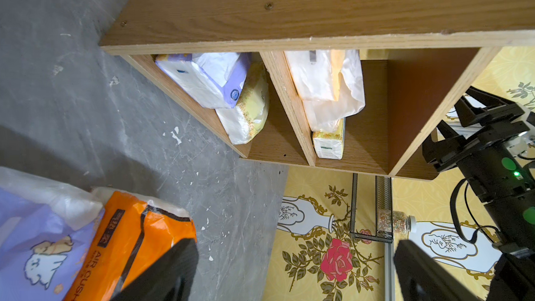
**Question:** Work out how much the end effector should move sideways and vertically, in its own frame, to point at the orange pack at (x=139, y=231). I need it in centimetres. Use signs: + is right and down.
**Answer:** -13.1, 6.3

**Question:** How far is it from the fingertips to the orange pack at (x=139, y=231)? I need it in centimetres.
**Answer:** 15.8

